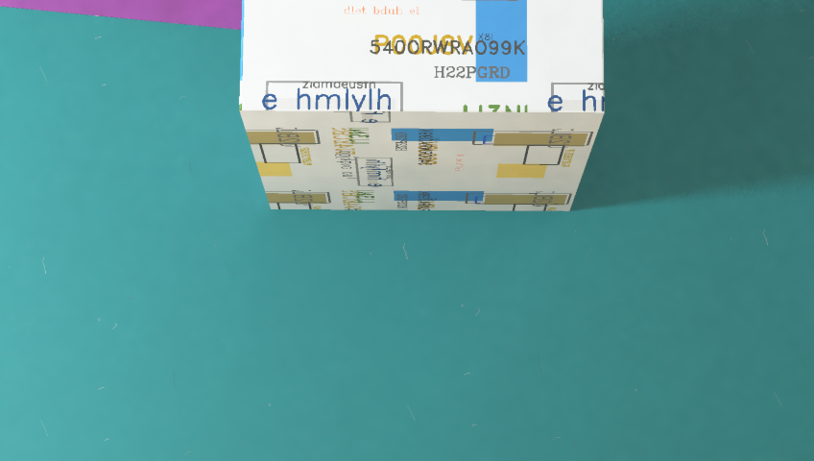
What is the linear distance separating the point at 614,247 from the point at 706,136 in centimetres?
8.6

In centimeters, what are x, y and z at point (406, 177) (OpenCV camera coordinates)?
(0.0, -2.9, 108.4)

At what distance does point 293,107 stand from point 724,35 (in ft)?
1.12

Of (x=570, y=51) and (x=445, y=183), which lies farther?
(x=445, y=183)

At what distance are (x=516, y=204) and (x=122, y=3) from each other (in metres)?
0.27

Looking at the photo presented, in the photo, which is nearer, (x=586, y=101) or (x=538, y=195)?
(x=586, y=101)

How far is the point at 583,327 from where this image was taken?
1.15 m

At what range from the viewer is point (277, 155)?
3.406 feet

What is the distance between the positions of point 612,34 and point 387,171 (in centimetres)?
19.5

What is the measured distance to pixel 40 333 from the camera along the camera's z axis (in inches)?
45.32

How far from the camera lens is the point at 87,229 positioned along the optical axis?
116.4cm

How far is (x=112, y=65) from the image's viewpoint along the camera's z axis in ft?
3.88

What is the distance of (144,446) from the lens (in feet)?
3.73

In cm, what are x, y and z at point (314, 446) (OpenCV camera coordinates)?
(-5.3, 12.2, 113.7)

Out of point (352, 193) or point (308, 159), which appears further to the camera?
point (352, 193)

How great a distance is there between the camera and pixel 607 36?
3.894 feet

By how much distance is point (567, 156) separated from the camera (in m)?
1.04
